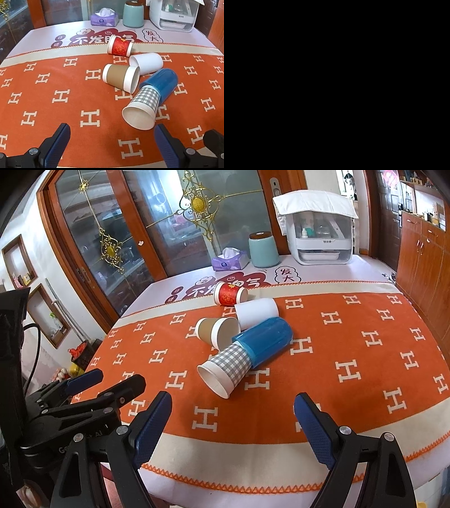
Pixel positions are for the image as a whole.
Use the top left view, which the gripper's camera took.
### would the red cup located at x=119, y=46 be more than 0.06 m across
yep

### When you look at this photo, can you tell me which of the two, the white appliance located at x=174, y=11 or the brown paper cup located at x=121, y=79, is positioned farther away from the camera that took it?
The white appliance is further.

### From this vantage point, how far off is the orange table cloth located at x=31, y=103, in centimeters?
About 32.8 cm.

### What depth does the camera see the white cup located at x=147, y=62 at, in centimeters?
Close to 36.3 cm.

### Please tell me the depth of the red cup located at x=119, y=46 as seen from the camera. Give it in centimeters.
The depth is 42.1 cm.

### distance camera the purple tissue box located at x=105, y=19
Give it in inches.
Looks like 24.0 in.

